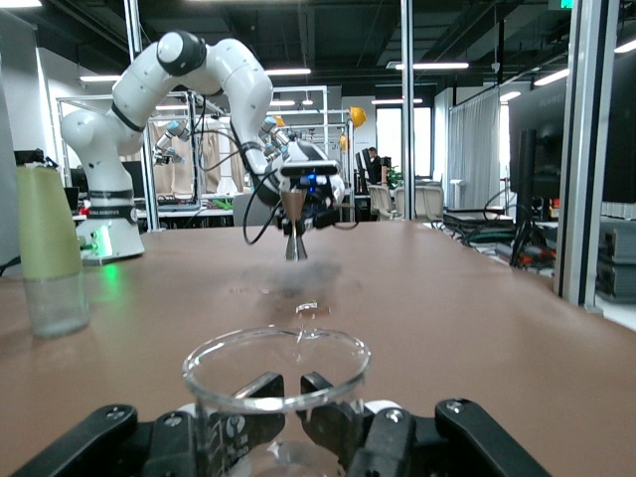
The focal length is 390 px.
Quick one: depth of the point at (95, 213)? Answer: 40.7 inches
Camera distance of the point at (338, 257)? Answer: 39.4 inches
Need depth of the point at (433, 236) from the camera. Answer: 50.8 inches
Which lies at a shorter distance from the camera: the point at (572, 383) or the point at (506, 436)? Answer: the point at (506, 436)
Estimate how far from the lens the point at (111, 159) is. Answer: 40.2 inches
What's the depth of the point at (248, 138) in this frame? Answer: 33.1 inches
